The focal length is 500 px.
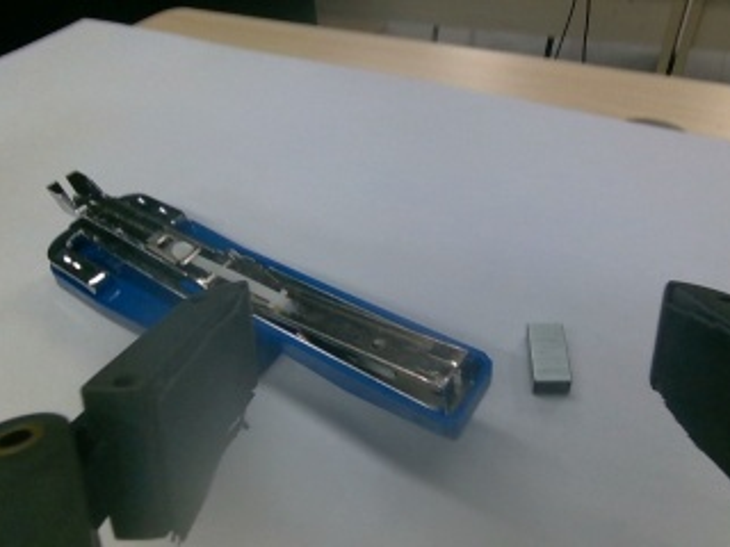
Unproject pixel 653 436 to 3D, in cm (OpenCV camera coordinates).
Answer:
(9.0, 5.1, 14.6)

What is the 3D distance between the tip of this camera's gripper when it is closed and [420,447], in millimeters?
69

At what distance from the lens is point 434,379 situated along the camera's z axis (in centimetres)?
13.1

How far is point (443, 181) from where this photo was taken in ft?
0.825

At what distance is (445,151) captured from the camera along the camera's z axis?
10.57 inches

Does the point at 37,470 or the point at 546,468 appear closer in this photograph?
the point at 37,470

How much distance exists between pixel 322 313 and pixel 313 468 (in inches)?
1.97

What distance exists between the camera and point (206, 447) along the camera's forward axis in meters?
0.076

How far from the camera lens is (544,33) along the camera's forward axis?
49.08 inches

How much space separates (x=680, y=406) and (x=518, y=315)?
0.103 metres

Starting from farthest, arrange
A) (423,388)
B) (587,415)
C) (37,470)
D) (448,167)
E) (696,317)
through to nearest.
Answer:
(448,167) > (587,415) > (423,388) > (696,317) > (37,470)

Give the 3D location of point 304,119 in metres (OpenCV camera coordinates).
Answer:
(-0.038, -0.097, 0.318)

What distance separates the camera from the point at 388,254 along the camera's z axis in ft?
0.729

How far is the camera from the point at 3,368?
21.6 centimetres

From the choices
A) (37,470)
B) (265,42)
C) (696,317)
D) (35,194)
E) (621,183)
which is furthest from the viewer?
(265,42)

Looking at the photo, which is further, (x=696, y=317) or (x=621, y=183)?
(x=621, y=183)

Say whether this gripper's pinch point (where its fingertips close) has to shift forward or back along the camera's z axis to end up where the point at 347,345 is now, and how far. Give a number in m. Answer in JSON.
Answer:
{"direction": "forward", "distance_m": 0.038}

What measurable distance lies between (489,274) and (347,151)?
0.123 metres

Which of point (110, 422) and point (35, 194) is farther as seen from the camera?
point (35, 194)

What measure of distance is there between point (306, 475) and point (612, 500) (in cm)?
9.3

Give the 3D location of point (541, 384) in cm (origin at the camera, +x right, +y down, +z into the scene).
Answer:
(5.9, 3.7, 16.1)

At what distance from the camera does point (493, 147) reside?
264mm

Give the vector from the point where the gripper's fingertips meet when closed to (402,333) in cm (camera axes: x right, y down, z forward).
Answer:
(-0.7, 1.1, 3.4)

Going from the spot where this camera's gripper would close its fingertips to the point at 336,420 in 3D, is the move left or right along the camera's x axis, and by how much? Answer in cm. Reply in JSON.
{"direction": "left", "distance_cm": 2.8}

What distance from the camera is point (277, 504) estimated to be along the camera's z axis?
0.510 ft

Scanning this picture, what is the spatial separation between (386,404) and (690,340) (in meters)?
0.085

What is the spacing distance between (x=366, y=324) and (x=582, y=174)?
0.151 metres
